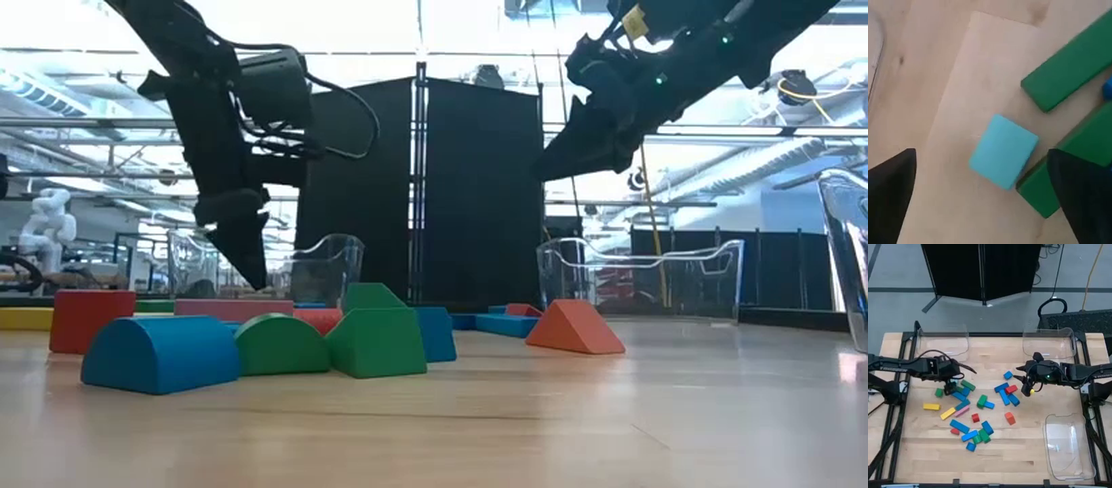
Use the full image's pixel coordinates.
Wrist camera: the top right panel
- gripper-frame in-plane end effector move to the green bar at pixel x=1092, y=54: Right: 6.3 cm and up: 5.1 cm
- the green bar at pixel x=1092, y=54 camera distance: 12.2 cm
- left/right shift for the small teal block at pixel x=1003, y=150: Right: 1.5 cm
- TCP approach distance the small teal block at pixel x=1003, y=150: 2.0 cm
